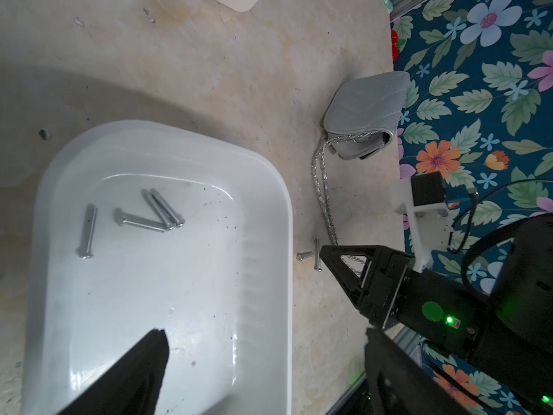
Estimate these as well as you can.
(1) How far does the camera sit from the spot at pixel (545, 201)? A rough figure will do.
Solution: 464mm
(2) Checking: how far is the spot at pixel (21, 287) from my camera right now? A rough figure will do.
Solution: 135mm
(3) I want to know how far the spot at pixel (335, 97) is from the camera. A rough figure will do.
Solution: 375mm
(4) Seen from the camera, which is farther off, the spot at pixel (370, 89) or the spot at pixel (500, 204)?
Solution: the spot at pixel (500, 204)
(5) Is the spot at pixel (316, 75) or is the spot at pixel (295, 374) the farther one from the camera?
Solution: the spot at pixel (316, 75)
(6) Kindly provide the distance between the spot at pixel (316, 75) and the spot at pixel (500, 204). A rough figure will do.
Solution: 487mm
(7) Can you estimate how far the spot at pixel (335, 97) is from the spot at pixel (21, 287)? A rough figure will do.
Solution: 404mm
